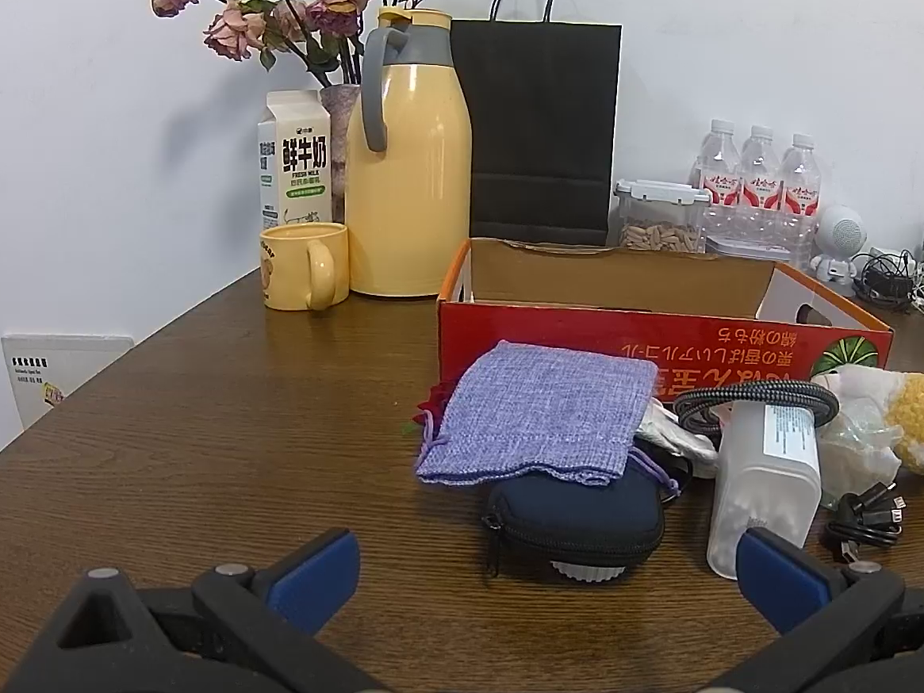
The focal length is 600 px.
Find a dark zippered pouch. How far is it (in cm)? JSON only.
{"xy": [542, 517], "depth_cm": 22.2}
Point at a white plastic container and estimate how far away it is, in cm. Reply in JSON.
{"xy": [766, 474], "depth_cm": 22.7}
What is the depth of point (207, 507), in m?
0.27
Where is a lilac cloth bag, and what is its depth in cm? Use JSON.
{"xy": [563, 413], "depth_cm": 27.3}
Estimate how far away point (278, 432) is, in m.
0.34
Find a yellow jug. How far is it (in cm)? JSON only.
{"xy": [409, 138], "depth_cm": 55.0}
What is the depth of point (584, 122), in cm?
67.7
